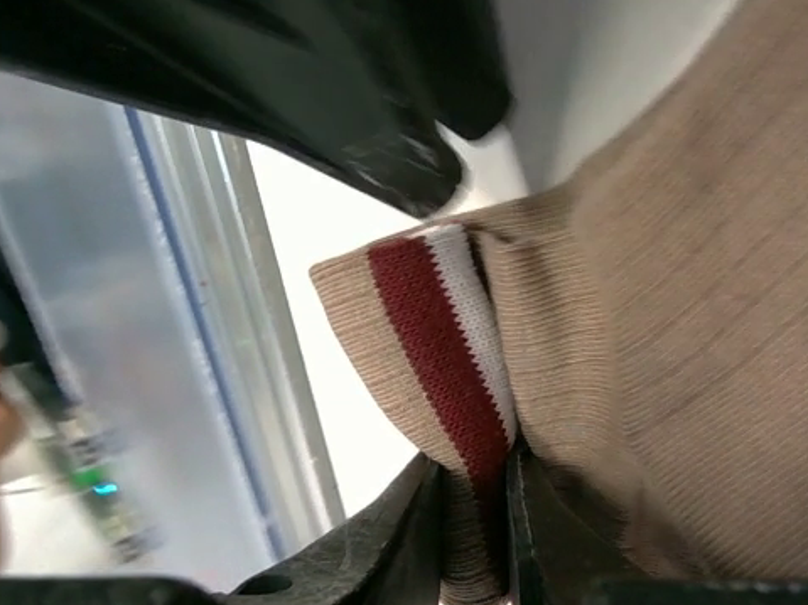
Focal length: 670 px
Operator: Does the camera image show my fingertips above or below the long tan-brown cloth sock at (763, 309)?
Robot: Below.
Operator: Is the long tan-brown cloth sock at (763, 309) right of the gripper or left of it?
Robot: Right.
